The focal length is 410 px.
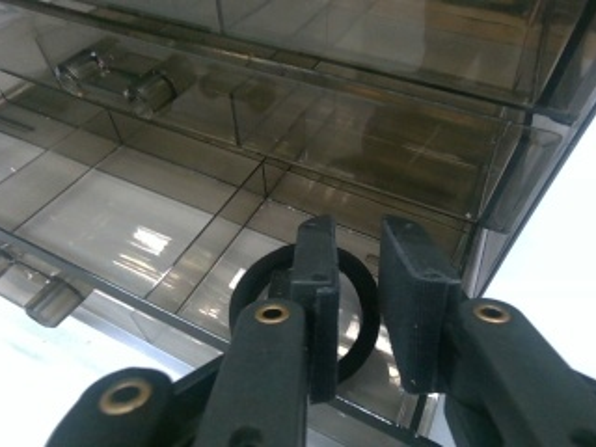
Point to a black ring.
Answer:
(250, 280)

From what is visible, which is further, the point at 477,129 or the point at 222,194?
the point at 222,194

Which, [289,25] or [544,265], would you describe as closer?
[289,25]

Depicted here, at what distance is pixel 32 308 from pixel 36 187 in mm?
72

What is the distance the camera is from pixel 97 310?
115 mm

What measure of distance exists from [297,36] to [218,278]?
7.7 cm

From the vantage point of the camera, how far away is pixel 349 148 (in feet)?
0.343

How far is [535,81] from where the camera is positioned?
0.073 meters

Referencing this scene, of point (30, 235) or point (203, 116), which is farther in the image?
point (30, 235)

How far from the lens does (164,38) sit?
4.09 inches

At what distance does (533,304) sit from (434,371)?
8.5 cm

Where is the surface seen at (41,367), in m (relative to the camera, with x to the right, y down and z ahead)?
(-0.072, 0.041, 0.116)

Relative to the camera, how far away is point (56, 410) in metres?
0.108

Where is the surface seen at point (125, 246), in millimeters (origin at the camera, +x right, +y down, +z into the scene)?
(-59, 8, 140)

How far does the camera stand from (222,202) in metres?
0.153

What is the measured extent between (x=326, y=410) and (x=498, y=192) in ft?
0.202

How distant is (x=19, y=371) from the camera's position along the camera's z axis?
11.5cm

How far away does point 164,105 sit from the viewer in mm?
117
